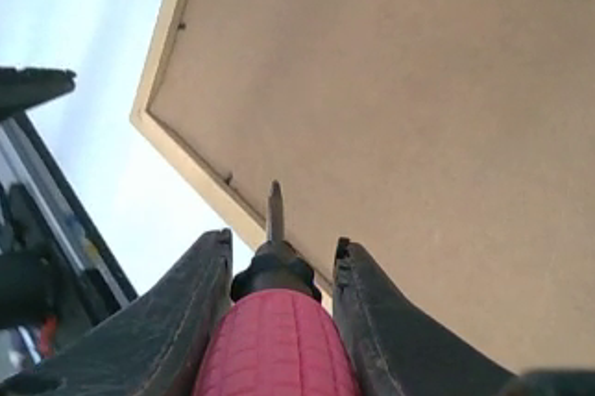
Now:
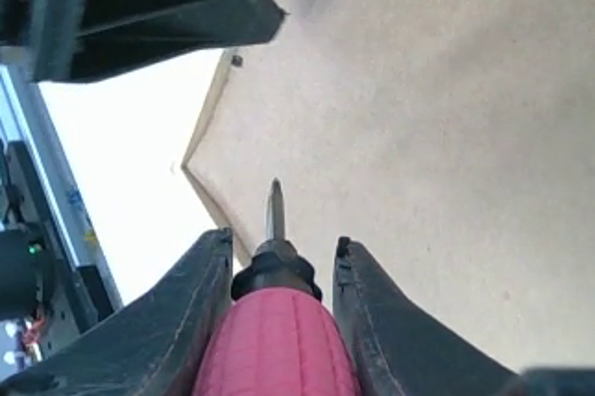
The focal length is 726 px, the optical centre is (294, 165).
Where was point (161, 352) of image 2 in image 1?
on the gripper
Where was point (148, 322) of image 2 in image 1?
on the gripper
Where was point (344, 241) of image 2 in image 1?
on the gripper
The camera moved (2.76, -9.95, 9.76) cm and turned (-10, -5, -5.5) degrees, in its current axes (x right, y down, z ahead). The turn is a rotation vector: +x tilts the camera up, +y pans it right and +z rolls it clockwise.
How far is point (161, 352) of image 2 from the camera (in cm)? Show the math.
Same point in image 1: it moves with the camera, so can't triangulate
Depth ≈ 8.6 cm
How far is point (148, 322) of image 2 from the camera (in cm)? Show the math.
Same point in image 1: it moves with the camera, so can't triangulate
Depth ≈ 9.6 cm
